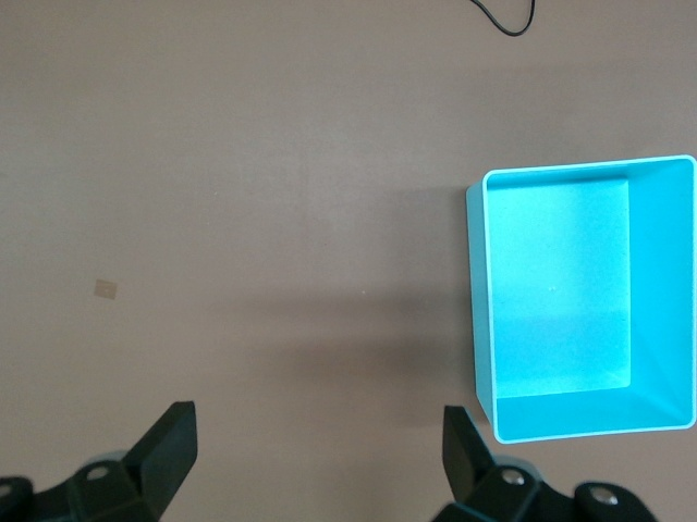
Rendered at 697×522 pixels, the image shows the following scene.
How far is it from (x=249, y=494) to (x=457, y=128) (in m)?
0.590

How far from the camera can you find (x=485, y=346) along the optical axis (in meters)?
0.514

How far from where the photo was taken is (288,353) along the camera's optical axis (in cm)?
58.4

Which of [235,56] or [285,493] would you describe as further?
[285,493]

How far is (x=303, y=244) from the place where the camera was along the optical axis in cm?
57.0

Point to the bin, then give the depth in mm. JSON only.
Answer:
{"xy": [486, 303], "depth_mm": 499}

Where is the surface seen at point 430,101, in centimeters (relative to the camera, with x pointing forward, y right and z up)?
(55.3, 10.5, 21.3)

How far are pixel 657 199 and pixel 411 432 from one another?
44.1cm

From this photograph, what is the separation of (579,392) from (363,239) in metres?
0.374

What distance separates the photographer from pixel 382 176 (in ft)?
1.844

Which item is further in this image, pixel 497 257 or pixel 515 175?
pixel 497 257

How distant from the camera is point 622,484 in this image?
60.7cm

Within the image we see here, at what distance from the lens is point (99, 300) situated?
57.5 cm

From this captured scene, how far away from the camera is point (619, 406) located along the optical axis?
54.5 cm

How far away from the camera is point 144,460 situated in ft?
0.371

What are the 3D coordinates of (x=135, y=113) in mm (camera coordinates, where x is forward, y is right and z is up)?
(552, -285, 197)

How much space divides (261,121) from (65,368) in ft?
1.438
